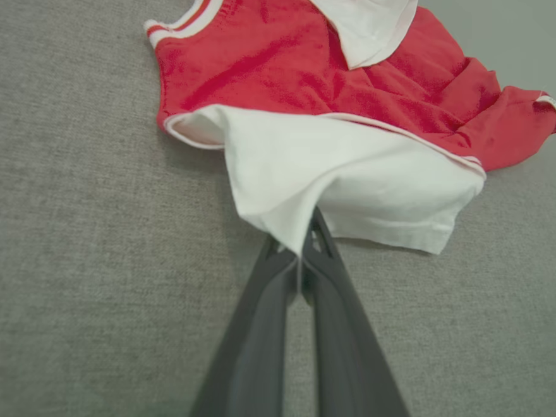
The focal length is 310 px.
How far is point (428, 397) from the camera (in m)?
0.132
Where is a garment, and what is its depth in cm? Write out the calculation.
Position in the image: (280, 50)
Edges: (195, 1), (461, 207)
Size in the image = sqrt((461 - 195)**2 + (207 - 1)**2) = 336 px
Real size ~ 19.0 cm
Depth = focal length * real size / size in the image = 310 * 19.0 / 336 = 17.5 cm
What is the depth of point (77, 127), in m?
0.118
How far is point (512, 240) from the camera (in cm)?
21.1
